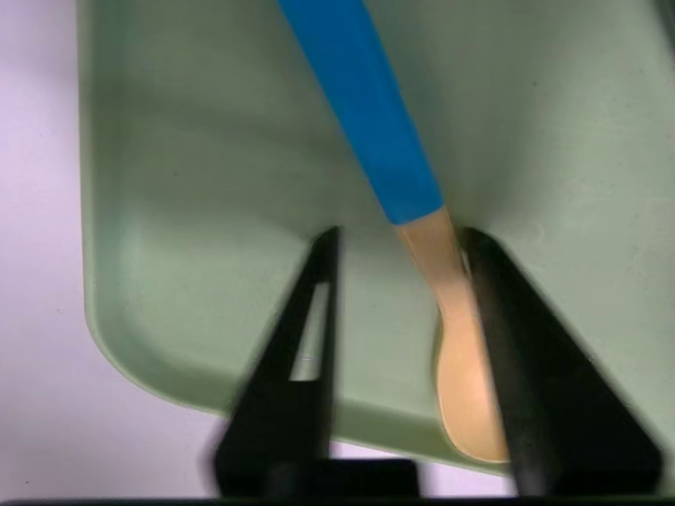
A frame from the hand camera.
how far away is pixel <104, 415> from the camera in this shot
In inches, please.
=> 7 inches from the camera.
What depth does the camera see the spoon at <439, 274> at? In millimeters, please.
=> About 122 millimeters from the camera.
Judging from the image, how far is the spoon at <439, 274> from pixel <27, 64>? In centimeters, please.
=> They're about 11 centimeters apart.
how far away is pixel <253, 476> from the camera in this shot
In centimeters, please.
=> Approximately 6 centimeters.
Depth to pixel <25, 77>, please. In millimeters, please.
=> 111 millimeters, roughly.
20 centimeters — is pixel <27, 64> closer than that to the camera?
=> Yes.
